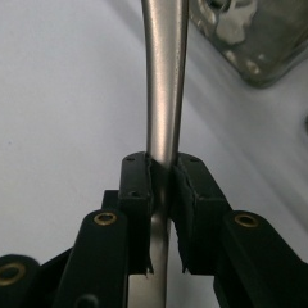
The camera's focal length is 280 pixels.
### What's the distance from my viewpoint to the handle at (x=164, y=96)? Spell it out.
eight centimetres

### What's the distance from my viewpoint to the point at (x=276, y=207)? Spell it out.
fourteen centimetres

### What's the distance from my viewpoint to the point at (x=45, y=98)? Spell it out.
sixteen centimetres

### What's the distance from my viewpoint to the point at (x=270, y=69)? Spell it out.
thirteen centimetres

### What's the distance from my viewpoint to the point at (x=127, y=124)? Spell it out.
sixteen centimetres

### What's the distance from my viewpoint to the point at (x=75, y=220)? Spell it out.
fifteen centimetres

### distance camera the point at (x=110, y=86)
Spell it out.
sixteen centimetres

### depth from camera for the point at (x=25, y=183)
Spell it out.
sixteen centimetres

